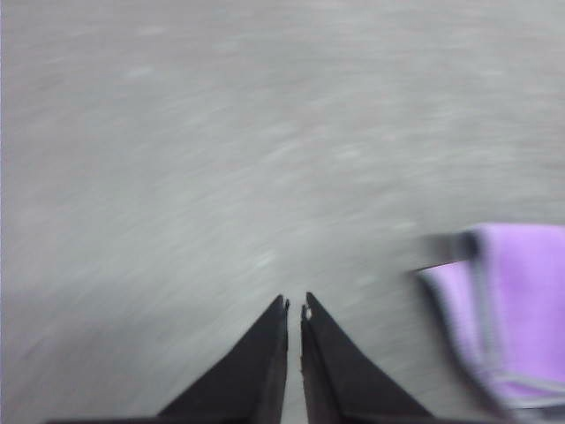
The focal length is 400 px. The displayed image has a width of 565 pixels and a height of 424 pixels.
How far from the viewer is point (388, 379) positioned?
3.18 inches

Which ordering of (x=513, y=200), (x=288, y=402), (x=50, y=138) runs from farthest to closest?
(x=513, y=200) → (x=50, y=138) → (x=288, y=402)

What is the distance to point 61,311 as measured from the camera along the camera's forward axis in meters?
0.253

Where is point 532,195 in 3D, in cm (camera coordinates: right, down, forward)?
(23.2, -1.5, 39.2)

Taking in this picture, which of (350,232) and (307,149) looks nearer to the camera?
(350,232)

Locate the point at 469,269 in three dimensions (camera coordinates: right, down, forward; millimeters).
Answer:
(130, 43, 298)

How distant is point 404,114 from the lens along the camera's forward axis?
0.439 meters

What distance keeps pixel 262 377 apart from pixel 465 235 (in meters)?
0.303

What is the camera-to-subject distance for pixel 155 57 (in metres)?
0.425

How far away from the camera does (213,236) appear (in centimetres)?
30.5

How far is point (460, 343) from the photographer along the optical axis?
0.274 m

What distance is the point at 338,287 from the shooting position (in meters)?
0.296

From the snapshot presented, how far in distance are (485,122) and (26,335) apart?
0.466 metres

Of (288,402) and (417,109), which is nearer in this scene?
(288,402)

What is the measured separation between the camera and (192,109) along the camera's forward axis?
0.387 meters

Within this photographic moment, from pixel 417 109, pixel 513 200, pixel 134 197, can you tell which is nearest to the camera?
pixel 134 197

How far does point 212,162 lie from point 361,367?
0.290 meters

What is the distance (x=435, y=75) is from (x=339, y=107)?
15.6 cm

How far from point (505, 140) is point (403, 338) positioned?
0.913ft

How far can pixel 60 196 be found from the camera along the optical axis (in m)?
0.303

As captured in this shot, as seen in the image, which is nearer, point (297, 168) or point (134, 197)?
point (134, 197)

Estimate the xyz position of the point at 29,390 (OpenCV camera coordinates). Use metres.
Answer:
(-0.147, 0.100, 0.223)

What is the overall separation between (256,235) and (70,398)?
0.155 meters
